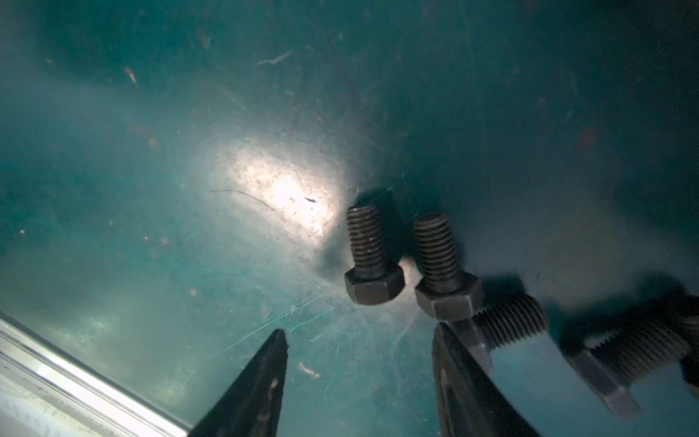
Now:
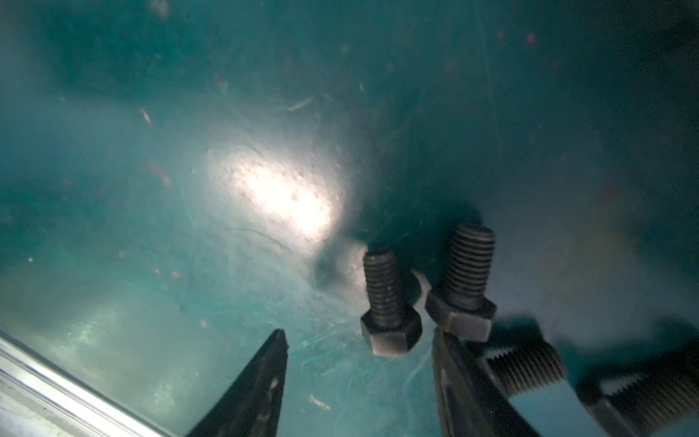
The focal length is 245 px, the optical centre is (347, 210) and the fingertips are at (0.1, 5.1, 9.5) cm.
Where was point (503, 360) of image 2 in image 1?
[487, 315]
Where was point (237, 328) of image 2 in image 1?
[226, 295]
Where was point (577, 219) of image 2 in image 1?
[556, 167]
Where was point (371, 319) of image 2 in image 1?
[354, 272]
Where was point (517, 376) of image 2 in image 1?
[500, 329]
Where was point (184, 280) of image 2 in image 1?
[172, 246]
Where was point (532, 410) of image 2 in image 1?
[514, 360]
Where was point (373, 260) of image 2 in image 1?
[355, 211]
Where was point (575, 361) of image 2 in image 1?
[557, 316]
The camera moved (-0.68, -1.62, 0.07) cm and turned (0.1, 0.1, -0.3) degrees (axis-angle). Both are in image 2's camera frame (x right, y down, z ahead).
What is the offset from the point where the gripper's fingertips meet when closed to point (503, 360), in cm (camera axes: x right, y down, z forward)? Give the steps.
Match in image 1: (487, 315)
Lens distortion: small
Without the rotation = (487, 315) rotated by (-0.1, -0.1, 0.3) degrees = (486, 316)
Parallax in y = 316 - 360 = -44 px
Pixels from centre = 316 - 210 = 106 px
Depth = (focal length * move down - pixels from centre * move ahead) / parallax = (245 * (-1.62) - 106 * 0.07) / (-44) = (-396.9 - 7.42) / (-44) = -404.32 / (-44) = 9.2 cm
Right of the camera ≈ 5.8 cm
Down from the camera ≈ 5.3 cm
From the fingertips = (right, down, depth) - fingertips = (5.8, 5.3, 9.2) - (0.1, 5.1, 9.5) = (5.7, 0.2, -0.3) cm
Would closing now pinch that exact spot? no
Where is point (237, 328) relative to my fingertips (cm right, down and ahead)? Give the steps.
Match in image 1: (226, 295)
Lens distortion: small
Without the rotation = (226, 295) rotated by (-0.1, -0.1, 0.3) degrees = (225, 295)
Parallax in y = 295 - 328 = -33 px
Pixels from centre = 295 - 210 = 85 px
Depth = (focal length * move down - pixels from centre * move ahead) / parallax = (245 * (-1.62) - 85 * 0.07) / (-33) = (-396.9 - 5.95) / (-33) = -402.85 / (-33) = 12.2 cm
Right of the camera ≈ -5.5 cm
Down from the camera ≈ 5.5 cm
From the fingertips = (right, down, depth) - fingertips = (-5.5, 5.5, 12.2) - (0.1, 5.1, 9.5) = (-5.6, 0.4, 2.7) cm
Would closing now pinch that exact spot? no
